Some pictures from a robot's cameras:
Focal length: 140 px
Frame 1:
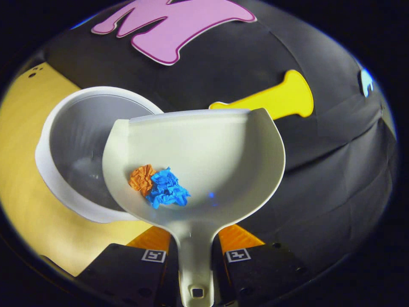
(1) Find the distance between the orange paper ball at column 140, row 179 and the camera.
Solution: approx. 14.2 centimetres
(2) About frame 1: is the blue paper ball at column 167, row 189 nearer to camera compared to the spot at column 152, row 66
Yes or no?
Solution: yes
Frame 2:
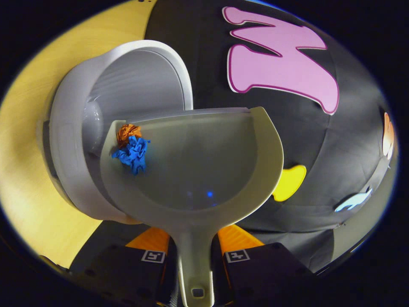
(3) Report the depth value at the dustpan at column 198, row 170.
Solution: approx. 15.4 centimetres
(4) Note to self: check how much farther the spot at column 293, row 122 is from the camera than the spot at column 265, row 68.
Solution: approx. 5.3 centimetres
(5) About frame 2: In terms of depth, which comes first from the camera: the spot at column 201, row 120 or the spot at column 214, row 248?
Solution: the spot at column 214, row 248
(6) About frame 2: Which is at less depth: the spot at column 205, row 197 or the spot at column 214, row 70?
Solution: the spot at column 205, row 197
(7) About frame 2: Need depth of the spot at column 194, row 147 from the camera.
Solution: approx. 15.9 centimetres
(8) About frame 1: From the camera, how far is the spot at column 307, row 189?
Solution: approx. 44.3 centimetres
